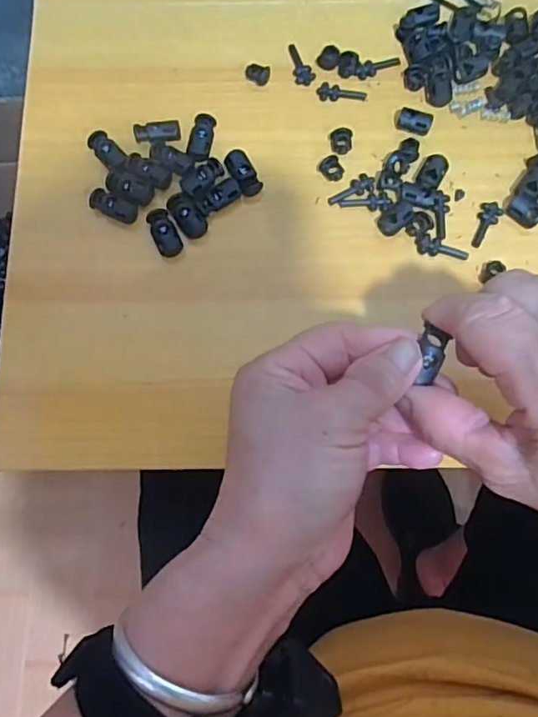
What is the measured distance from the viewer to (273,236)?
332 mm

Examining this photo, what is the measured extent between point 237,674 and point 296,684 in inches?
1.73

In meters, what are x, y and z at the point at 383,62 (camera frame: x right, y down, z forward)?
(0.072, -0.186, 0.354)

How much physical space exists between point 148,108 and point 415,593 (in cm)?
60.2

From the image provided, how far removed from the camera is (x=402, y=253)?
32.7cm

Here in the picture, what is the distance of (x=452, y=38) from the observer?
1.149ft

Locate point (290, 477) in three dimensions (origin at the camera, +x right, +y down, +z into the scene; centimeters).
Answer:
(0.7, 4.1, 19.5)

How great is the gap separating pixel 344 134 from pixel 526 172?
110 mm

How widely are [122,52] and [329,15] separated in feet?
0.443

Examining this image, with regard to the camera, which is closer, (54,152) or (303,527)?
(303,527)

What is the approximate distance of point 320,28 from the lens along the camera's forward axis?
360 mm

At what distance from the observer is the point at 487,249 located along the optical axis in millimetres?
327

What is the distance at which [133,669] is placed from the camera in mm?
196

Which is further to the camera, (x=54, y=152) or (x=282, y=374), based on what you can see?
(x=54, y=152)

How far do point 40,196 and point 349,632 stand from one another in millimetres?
309

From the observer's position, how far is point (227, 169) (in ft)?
1.096

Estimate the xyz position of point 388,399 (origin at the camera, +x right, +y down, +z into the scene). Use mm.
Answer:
(46, 16, 220)

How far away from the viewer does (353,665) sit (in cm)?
28.7

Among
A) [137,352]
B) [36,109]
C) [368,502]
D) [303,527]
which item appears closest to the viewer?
[303,527]

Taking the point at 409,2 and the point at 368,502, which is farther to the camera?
the point at 368,502

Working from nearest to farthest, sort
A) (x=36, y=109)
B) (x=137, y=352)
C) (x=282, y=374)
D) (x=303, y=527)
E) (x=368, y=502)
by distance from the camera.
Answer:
(x=303, y=527) → (x=282, y=374) → (x=137, y=352) → (x=36, y=109) → (x=368, y=502)

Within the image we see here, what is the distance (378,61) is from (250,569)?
12.32 inches

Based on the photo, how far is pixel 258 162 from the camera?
0.340 m
